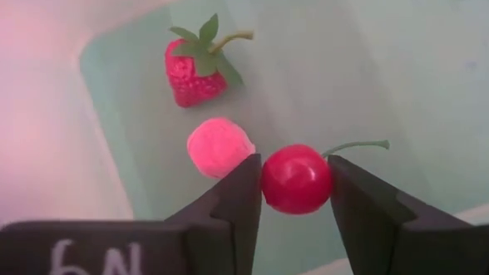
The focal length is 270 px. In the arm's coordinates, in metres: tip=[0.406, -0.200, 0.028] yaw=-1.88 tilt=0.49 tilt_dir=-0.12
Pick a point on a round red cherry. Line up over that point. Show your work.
Round red cherry: pixel (297, 179)
Spot straight below the gripper: (291, 174)
Gap right in the image ≈ 0.002 m
Gap up in the image ≈ -0.002 m
Image right, in the arm's axes = (cos(yaw), sin(yaw)) = (cos(-1.88), sin(-1.88)) = (-0.304, -0.953)
Image up, in the arm's axes = (-sin(yaw), cos(yaw)) = (0.953, -0.304)
Move = gap right × image right + gap up × image up = 0.002 × (-0.304, -0.953) + (-0.002) × (0.953, -0.304) = (-0.003, -0.001) m
Target = tip + move = (0.406, -0.200) + (-0.003, -0.001) = (0.403, -0.201) m
Length of the move = √((-0.003)² + (-0.001)²) = 0.003 m
Lined up before moving (within 0.02 m)? 0.003 < 0.02, so yes
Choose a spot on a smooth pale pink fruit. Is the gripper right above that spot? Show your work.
Smooth pale pink fruit: pixel (218, 146)
Spot straight below the gripper: (291, 174)
Gap right in the image ≈ -0.033 m
Gap up in the image ≈ 0.011 m
Image right, in the arm's axes = (cos(yaw), sin(yaw)) = (cos(-1.88), sin(-1.88)) = (-0.304, -0.953)
Image up, in the arm's axes = (-sin(yaw), cos(yaw)) = (0.953, -0.304)
Move = gap right × image right + gap up × image up = -0.033 × (-0.304, -0.953) + 0.011 × (0.953, -0.304) = (0.021, 0.028) m
Target = tip + move = (0.406, -0.200) + (0.021, 0.028) = (0.427, -0.172) m
Length of the move = √(0.021² + 0.028²) = 0.035 m
Lined up (within 0.02 m)? 0.035 ≥ 0.02, so no
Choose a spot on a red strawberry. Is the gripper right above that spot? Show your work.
Red strawberry: pixel (192, 75)
Spot straight below the gripper: (291, 174)
Gap right in the image ≈ -0.046 m
Gap up in the image ≈ 0.044 m
Image right, in the arm's axes = (cos(yaw), sin(yaw)) = (cos(-1.88), sin(-1.88)) = (-0.304, -0.953)
Image up, in the arm's axes = (-sin(yaw), cos(yaw)) = (0.953, -0.304)
Move = gap right × image right + gap up × image up = -0.046 × (-0.304, -0.953) + 0.044 × (0.953, -0.304) = (0.056, 0.030) m
Target = tip + move = (0.406, -0.200) + (0.056, 0.030) = (0.462, -0.170) m
Length of the move = √(0.056² + 0.030²) = 0.064 m
Lined up (within 0.02 m)? 0.064 ≥ 0.02, so no
